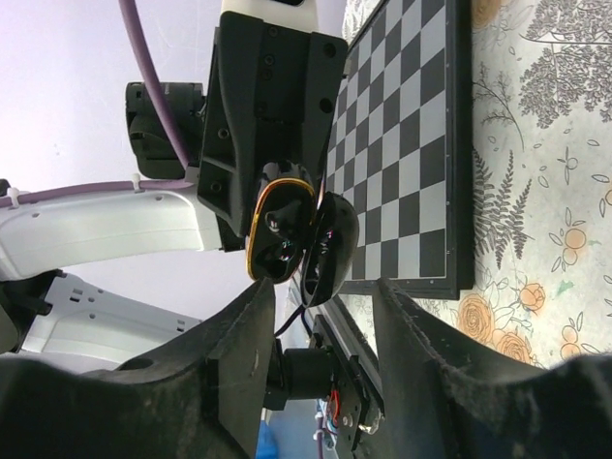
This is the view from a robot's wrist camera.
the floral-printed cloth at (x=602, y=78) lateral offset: 14 centimeters right
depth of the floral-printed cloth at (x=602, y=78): 21 centimeters
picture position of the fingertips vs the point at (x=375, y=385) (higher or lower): higher
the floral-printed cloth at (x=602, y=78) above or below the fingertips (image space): above
